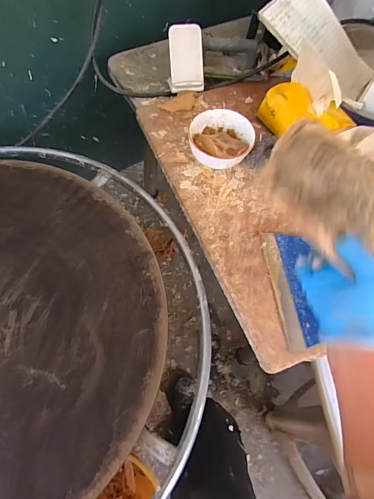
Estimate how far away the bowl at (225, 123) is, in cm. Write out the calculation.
Edges: (188, 139), (255, 139)
Physical size ≈ 12.5 cm
Size in pixels = 255 − 188 = 67 px
Focal length ≈ 340 px
Distance from the camera = focal length × physical size ÷ size in pixels = 340 × 12.5 ÷ 67 = 63.4 cm
